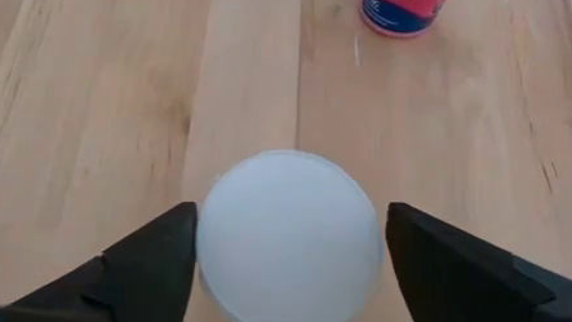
Query: Which is nearest the camera out of the point at (x=442, y=175) and the point at (x=322, y=245)? Answer in a sentence.
Result: Of the point at (x=442, y=175) and the point at (x=322, y=245), nearest the camera position is the point at (x=322, y=245).
Query: Is the point at (x=314, y=35) at less than 10 cm from the camera? (Y/N)
Result: N
Query: What's the range from the camera to the point at (x=109, y=88) in centimeters? Answer in a sentence.
Result: From where the picture was taken, the point at (x=109, y=88) is about 18.4 cm away.
Query: depth of the point at (x=211, y=16)
Answer in centimeters. Answer in a sentence.
Result: From the viewpoint of this photo, the point at (x=211, y=16) is 20.2 cm away.
Query: Now find how far the point at (x=425, y=101) is from the point at (x=27, y=20). Answer in centimeters. Answer in a sentence.
Result: The segment joining the point at (x=27, y=20) and the point at (x=425, y=101) has a length of 19.5 cm.
Query: depth of the point at (x=27, y=20)
Answer in centimeters. Answer in a sentence.
Result: From the lens, the point at (x=27, y=20) is about 19.4 cm away.
Query: Give the 3D distance separating the point at (x=322, y=245) and the point at (x=109, y=88). Answer in centimeters. Answer in a sentence.
Result: Measured point to point, the point at (x=322, y=245) and the point at (x=109, y=88) are 13.4 cm apart.
Query: I'd like the distance from the camera to the point at (x=425, y=101). Answer in centimeters. Answer in a sentence.
Result: From the viewpoint of this photo, the point at (x=425, y=101) is 19.4 cm away.
